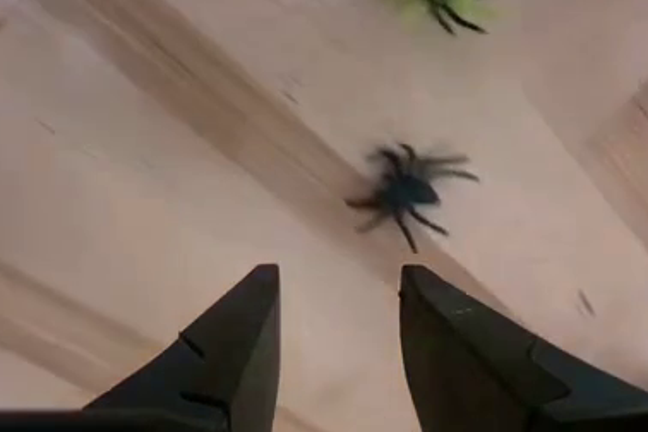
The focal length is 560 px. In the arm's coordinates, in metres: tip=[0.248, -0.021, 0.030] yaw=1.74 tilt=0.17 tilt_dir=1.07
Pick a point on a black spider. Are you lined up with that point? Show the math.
Black spider: pixel (410, 191)
Going straight down, the gripper lands at: (318, 199)
Error right in the picture ≈ 0.025 m
Error up in the picture ≈ 0.000 m
Picture right, in the arm's axes = (cos(yaw), sin(yaw)) = (cos(1.74), sin(1.74)) = (-0.168, 0.986)
Picture up, in the arm's axes = (-sin(yaw), cos(yaw)) = (-0.986, -0.168)
Move = error right · picture right + error up · picture up = 0.025 · (-0.168, 0.986) + 0.000 · (-0.986, -0.168) = (-0.004, 0.025) m
Goal = tip + move = (0.248, -0.021) + (-0.004, 0.025) = (0.244, 0.004) m
Distance to move = √((-0.004)² + 0.025²) = 0.025 m
Lined up (within 0.02 m)? 0.025 ≥ 0.02, so no
